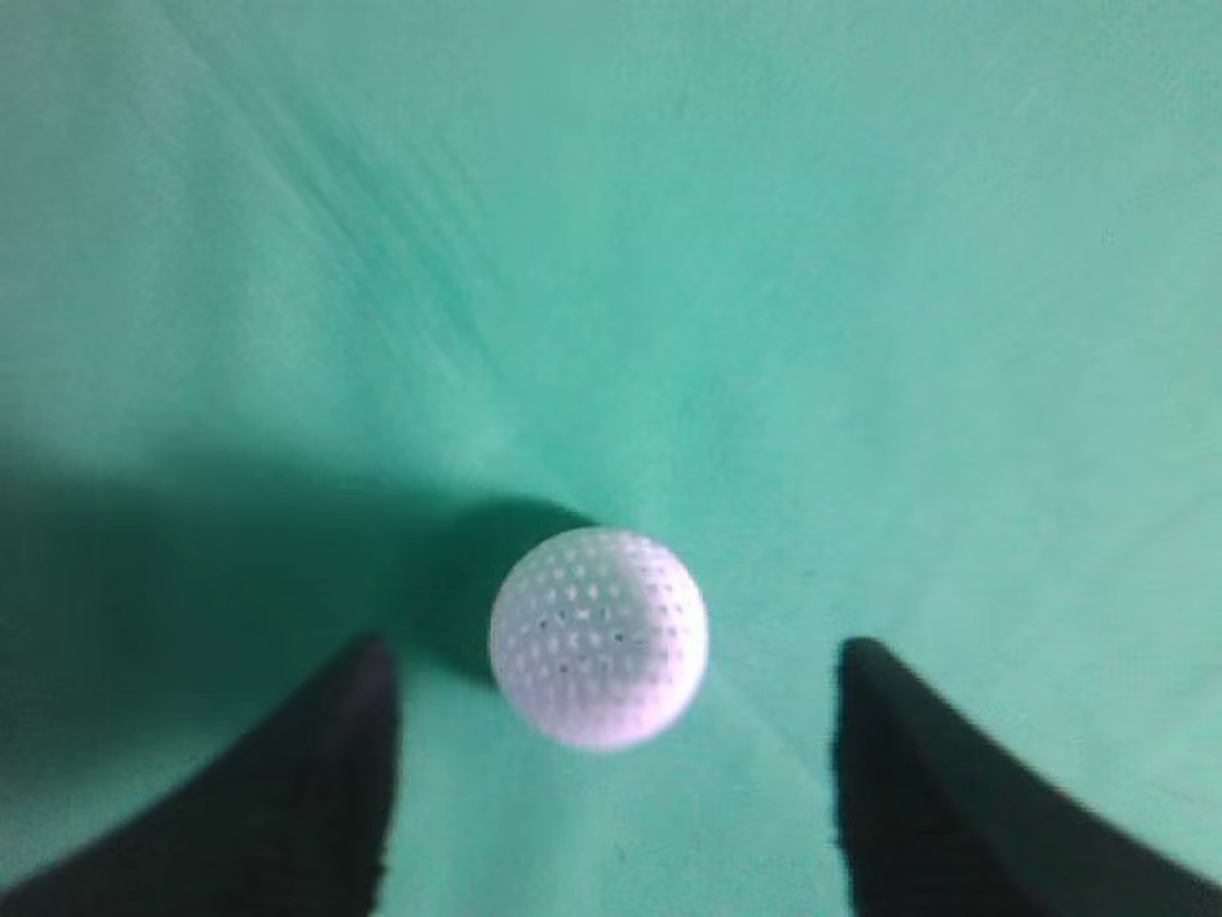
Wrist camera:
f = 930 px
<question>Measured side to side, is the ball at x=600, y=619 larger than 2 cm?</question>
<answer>Yes</answer>
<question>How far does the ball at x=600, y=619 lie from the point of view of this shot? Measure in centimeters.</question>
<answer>18.8 cm</answer>
